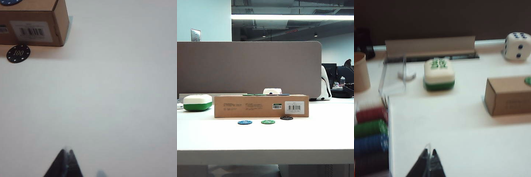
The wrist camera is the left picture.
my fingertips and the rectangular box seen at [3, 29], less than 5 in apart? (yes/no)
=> No.
